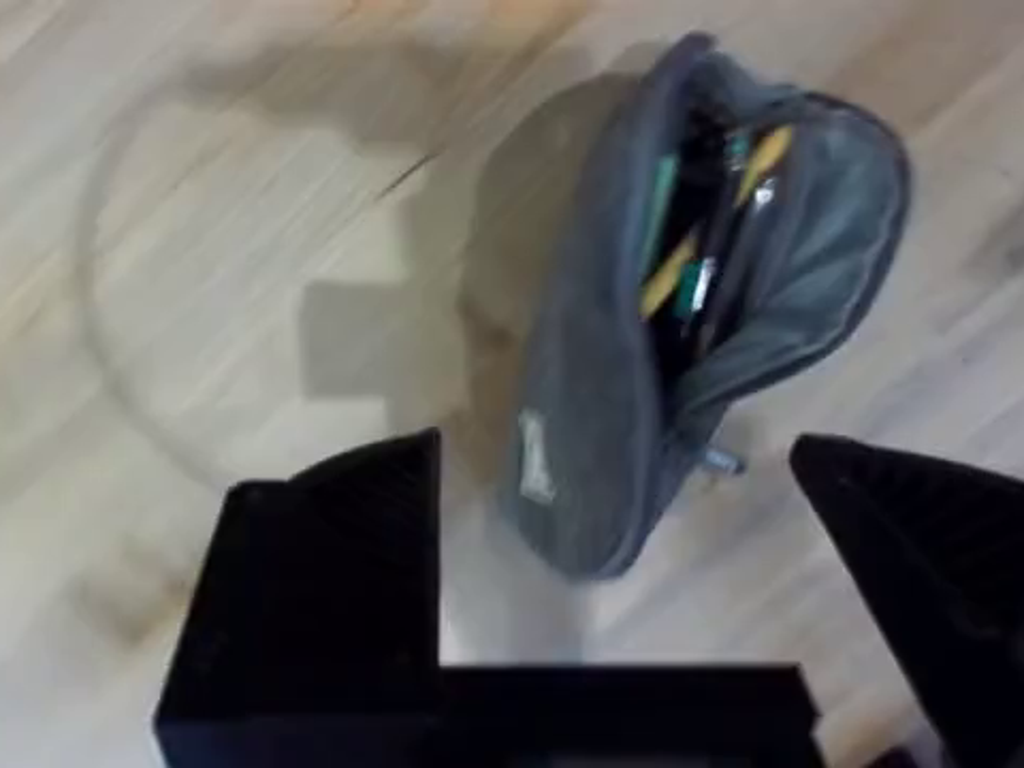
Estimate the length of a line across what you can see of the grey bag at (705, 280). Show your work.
Physical size ≈ 22.1 cm
Edge pixels: (565, 571), (798, 90)
Size in the image = √((798 − 565)² + (571 − 90)²) = 534 px
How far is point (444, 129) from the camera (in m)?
0.339
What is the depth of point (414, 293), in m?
0.353
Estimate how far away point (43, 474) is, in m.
0.353
